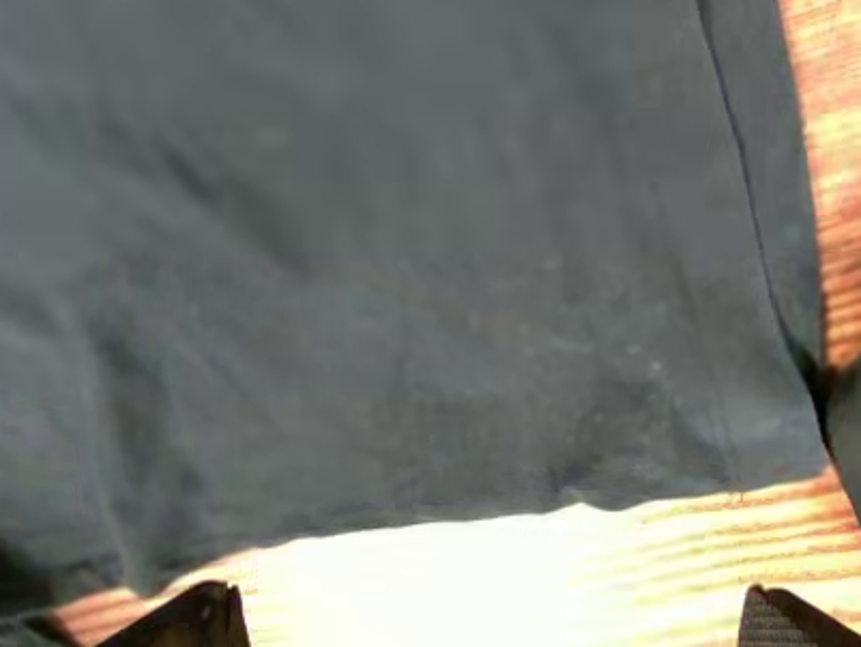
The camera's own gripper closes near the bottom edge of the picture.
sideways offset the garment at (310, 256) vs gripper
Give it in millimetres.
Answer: left: 54 millimetres
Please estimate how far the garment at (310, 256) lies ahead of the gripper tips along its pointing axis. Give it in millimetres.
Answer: 125 millimetres
